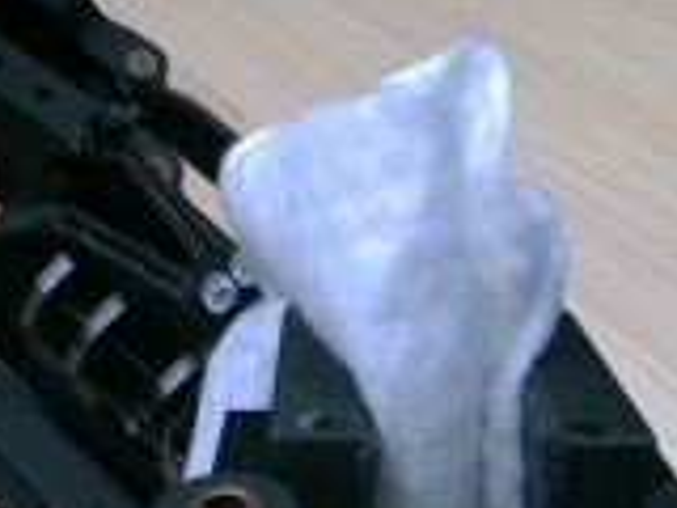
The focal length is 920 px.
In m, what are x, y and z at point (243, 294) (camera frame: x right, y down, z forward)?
(-0.015, 0.007, 0.147)

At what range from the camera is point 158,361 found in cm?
13.9

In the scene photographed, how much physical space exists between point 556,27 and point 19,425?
36.8cm

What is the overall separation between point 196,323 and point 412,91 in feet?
0.211

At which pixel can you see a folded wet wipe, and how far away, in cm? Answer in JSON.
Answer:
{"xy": [416, 336], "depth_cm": 8.3}

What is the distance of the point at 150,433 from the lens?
0.139 metres

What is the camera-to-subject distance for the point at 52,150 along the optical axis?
0.160 metres

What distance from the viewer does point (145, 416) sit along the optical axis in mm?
139

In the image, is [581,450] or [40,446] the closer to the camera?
[581,450]

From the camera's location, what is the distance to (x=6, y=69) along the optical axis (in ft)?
0.521

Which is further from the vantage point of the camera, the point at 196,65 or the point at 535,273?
the point at 196,65

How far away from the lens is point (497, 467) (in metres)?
0.085

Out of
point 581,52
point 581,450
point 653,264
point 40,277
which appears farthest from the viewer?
point 581,52

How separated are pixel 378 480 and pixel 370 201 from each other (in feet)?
0.084

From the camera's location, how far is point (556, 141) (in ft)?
1.220

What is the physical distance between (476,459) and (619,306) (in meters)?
0.229

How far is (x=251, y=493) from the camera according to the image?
0.069 m

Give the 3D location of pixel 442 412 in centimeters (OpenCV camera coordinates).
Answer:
(0.9, 1.4, 8.2)
